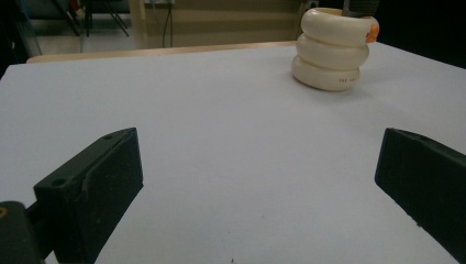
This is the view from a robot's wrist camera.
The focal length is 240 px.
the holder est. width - 3.8in
